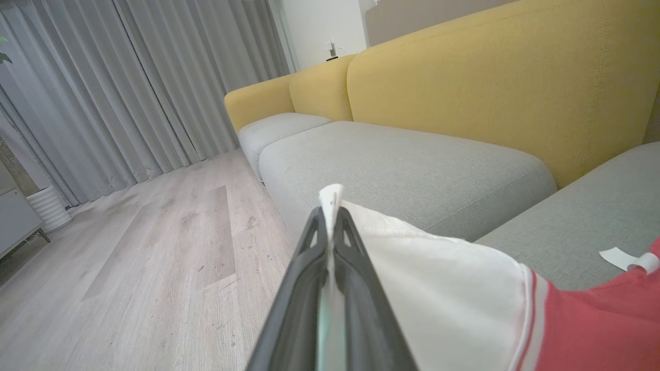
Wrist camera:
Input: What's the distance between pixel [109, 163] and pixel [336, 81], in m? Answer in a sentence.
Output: The straight-line distance between pixel [109, 163] and pixel [336, 81] is 2.85 m.
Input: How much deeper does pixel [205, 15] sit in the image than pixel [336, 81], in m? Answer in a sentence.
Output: Compared with pixel [336, 81], pixel [205, 15] is farther from the lens by 1.23 m.
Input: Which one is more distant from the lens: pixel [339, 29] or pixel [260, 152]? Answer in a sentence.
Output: Of the pair pixel [339, 29] and pixel [260, 152], the one farther out is pixel [339, 29].
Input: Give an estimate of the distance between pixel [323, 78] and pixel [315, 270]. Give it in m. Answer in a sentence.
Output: As the crow flies, pixel [323, 78] to pixel [315, 270] is 1.72 m.
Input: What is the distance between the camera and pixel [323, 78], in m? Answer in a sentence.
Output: The depth at pixel [323, 78] is 1.61 m.
